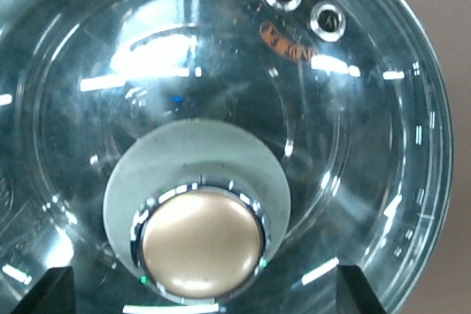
I'm curious how wide the lid knob is.
Answer:
4.0 cm
Tell me the distance from the viewpoint to the lid knob.
Answer:
14.8 cm
